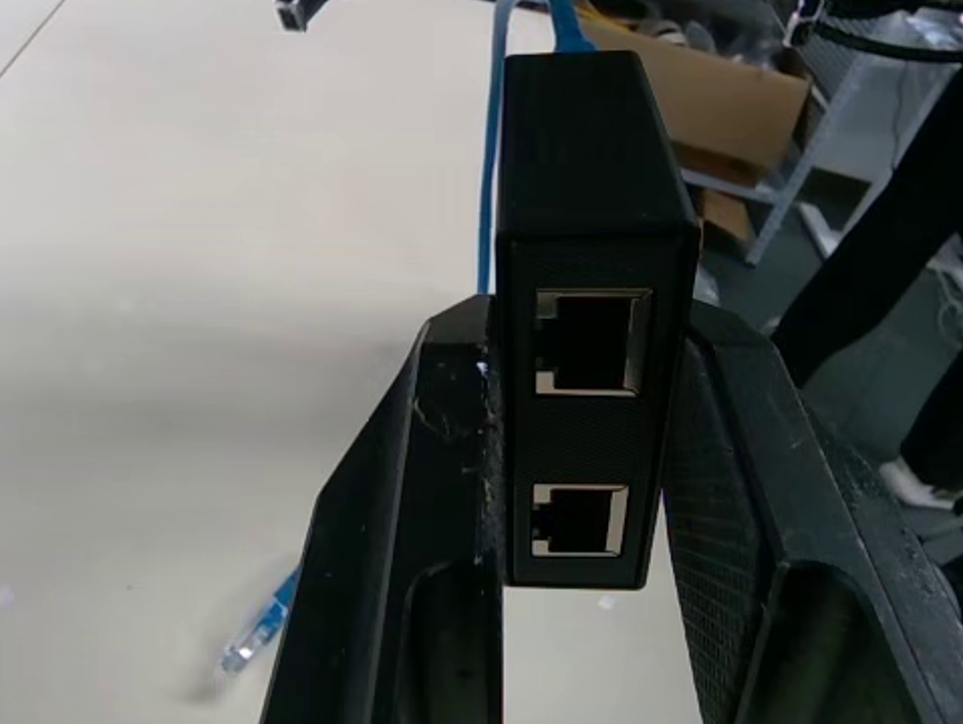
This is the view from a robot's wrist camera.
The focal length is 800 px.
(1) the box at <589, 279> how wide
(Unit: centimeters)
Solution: 1.9
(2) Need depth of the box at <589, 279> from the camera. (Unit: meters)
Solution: 0.079
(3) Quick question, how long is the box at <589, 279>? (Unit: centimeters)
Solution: 7.0
